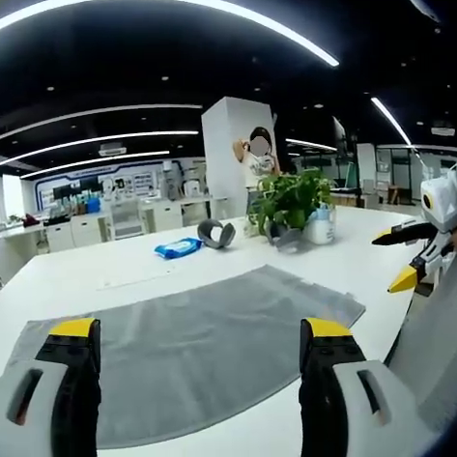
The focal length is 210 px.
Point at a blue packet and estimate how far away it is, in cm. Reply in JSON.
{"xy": [175, 249], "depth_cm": 77.0}
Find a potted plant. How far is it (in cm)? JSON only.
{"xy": [291, 198], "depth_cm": 72.8}
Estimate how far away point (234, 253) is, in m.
0.74
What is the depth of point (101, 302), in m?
0.45
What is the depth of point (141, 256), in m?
0.79
